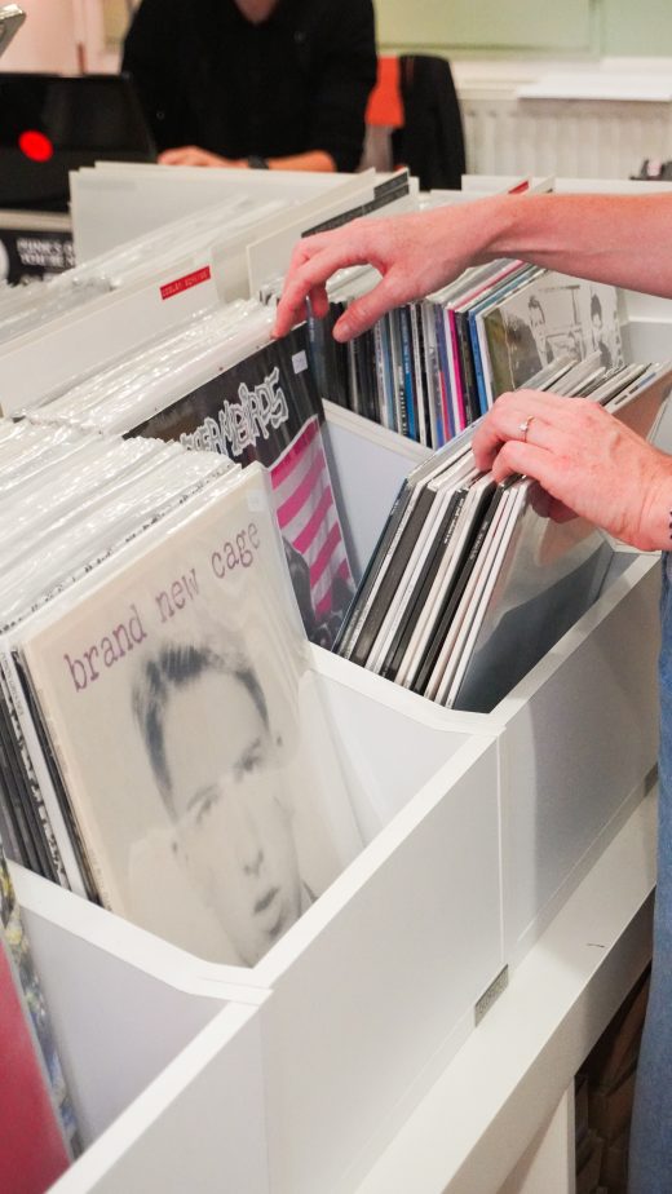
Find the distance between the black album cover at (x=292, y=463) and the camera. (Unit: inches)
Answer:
Roughly 79.5 in.
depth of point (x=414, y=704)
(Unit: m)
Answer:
Around 1.748 m.
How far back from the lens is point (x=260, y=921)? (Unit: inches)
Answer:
That's 67.3 in.
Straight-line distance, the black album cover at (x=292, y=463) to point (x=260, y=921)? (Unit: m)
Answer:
approx 0.508 m
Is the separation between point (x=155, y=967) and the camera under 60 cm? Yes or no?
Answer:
No
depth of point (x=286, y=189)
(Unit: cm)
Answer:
Close to 252.5 cm.
